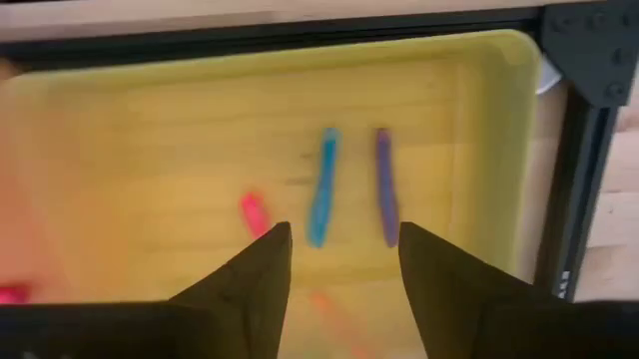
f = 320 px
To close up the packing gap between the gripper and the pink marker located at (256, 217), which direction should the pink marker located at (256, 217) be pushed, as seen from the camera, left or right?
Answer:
right
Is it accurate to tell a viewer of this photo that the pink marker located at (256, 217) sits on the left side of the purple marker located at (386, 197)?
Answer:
yes
